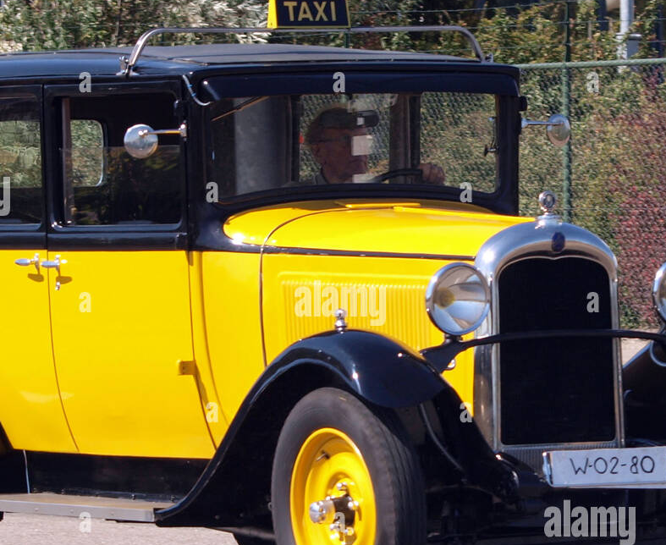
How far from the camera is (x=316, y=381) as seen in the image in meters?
7.62

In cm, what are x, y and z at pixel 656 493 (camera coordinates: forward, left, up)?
(764, -123, -84)

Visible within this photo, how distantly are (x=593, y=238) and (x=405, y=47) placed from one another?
13136 mm

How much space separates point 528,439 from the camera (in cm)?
757

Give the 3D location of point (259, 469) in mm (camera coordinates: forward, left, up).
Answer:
(7944, 290, -775)

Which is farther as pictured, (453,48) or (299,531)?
(453,48)

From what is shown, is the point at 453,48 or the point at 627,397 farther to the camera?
the point at 453,48

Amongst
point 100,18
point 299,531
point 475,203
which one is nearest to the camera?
point 299,531

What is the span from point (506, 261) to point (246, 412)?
3.80ft

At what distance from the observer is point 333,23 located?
8.89 m

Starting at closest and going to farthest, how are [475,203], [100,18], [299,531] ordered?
[299,531], [475,203], [100,18]

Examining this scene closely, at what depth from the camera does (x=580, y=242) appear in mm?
7622

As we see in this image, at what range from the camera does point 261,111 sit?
8428 mm

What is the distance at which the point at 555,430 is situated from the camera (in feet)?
25.1

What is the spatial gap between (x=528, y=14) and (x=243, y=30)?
13.1m

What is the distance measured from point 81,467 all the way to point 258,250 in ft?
4.78

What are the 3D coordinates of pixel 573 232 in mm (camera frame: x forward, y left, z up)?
(7647, -909, 152)

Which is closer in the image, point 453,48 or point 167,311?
point 167,311

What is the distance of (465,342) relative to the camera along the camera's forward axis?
741 cm

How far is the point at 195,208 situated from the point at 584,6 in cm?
1333

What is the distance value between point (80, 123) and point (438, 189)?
1.57 metres

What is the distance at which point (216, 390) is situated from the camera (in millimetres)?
8240

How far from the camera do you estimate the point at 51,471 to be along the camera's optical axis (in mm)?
8901
